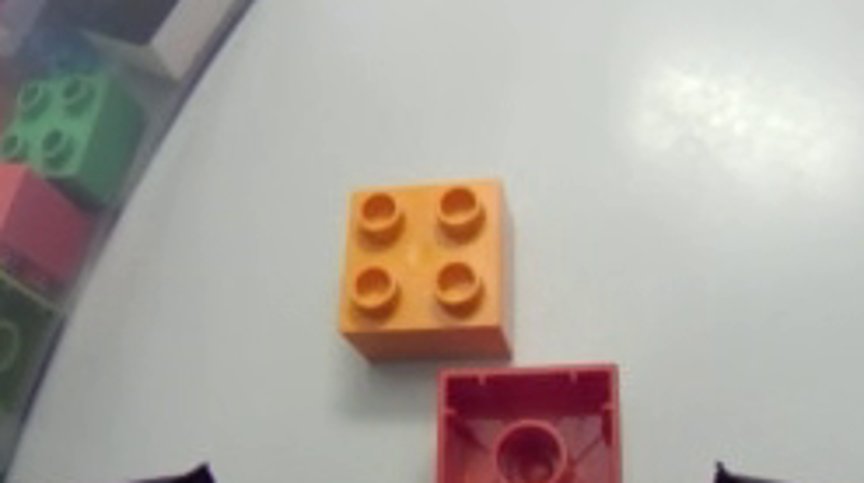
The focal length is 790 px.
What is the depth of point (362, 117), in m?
0.194
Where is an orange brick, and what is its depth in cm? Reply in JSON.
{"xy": [428, 229], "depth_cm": 15.6}
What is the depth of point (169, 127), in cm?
20.5
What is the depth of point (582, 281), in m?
0.166
